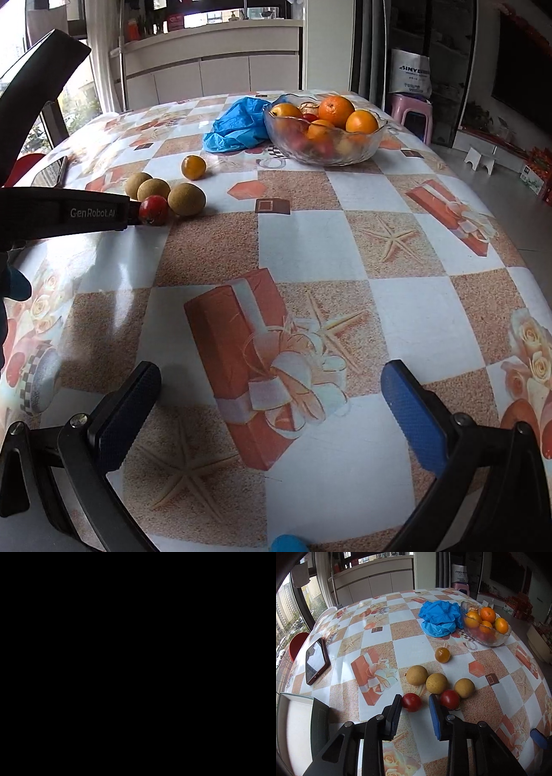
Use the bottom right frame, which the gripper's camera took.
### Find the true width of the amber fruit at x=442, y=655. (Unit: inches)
0.9 inches.

